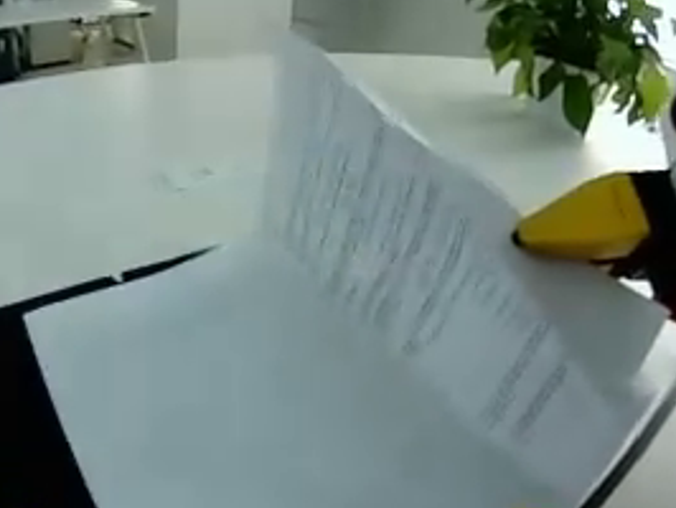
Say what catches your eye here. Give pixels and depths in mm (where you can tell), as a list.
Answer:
- lifted page (423, 267)
- potted plant (578, 26): 792 mm

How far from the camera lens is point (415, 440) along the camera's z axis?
0.870ft

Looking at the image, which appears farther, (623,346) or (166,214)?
(166,214)

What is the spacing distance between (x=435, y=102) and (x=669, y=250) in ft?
2.663

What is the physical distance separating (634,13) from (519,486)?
0.873m

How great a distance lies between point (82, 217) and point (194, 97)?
0.409 metres

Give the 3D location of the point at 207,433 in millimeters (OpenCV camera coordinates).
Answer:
(-65, 91, 255)

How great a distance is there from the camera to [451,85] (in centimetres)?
111.9

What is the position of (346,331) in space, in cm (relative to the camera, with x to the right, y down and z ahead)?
(0.6, 4.8, 33.5)

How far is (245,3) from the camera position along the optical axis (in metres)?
2.740

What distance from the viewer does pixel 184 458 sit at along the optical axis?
0.786ft

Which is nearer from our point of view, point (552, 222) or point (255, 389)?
point (552, 222)

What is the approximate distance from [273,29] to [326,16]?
2.053 ft

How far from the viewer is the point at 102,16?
6.660 ft

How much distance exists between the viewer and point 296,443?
257mm

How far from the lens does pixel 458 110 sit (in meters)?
0.916

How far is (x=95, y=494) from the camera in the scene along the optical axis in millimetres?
212

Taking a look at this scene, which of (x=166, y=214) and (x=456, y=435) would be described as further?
(x=166, y=214)
